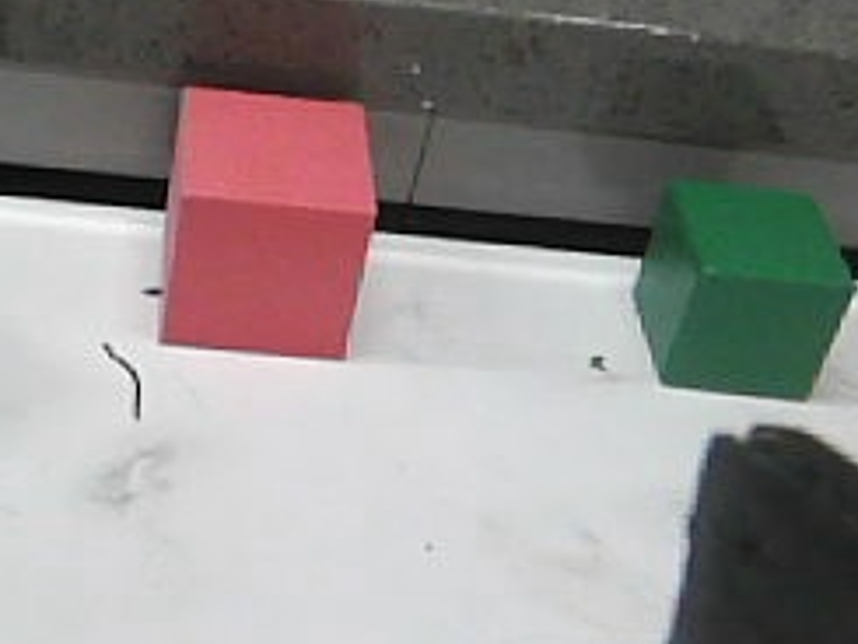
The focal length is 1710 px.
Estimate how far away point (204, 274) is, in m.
0.520
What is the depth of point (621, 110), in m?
0.569
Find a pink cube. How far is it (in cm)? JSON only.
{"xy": [271, 218], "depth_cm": 50.7}
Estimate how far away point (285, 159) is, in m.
0.524
